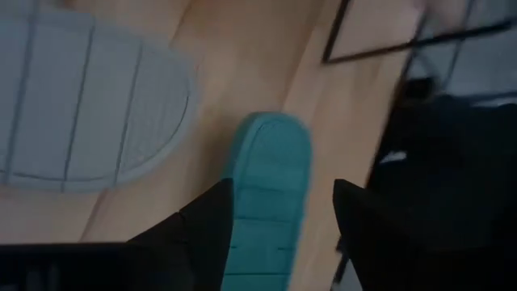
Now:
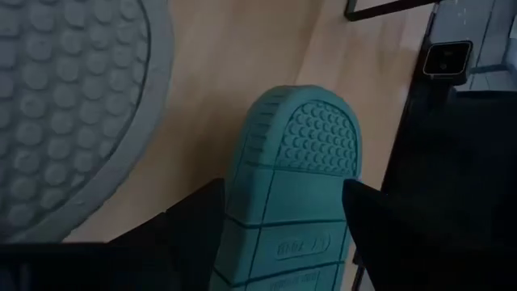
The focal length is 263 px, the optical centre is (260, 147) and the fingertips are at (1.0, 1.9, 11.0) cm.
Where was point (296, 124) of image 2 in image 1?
[261, 136]
